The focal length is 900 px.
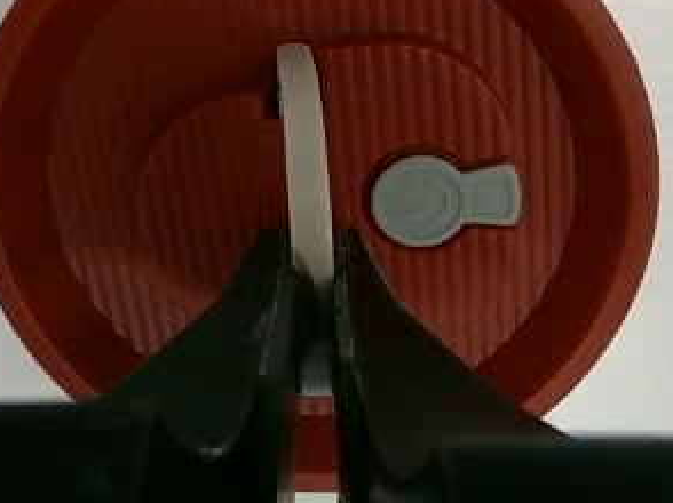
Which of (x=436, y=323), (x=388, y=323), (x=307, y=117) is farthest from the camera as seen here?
(x=436, y=323)

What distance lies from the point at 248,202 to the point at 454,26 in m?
0.043

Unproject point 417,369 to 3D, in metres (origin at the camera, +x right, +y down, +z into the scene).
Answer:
(0.008, 0.011, 0.091)

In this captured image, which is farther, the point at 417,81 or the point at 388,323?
the point at 417,81

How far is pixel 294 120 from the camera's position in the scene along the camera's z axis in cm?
13.1

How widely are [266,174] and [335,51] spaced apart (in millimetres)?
23

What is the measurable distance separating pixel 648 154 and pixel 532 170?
0.060ft

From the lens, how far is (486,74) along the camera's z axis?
5.49 inches

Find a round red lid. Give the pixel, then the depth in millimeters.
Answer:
(223, 172), 145 millimeters

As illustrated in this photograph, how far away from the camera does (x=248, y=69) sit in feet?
0.459

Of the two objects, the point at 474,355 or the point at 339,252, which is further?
the point at 474,355

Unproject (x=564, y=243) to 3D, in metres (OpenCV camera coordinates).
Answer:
(0.038, -0.002, 0.151)

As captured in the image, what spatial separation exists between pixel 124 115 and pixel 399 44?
46 millimetres

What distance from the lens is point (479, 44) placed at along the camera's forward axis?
0.138 meters

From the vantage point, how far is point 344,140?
14.2cm

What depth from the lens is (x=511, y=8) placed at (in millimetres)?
136

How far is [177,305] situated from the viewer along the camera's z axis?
15.5cm

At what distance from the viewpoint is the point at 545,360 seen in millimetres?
153
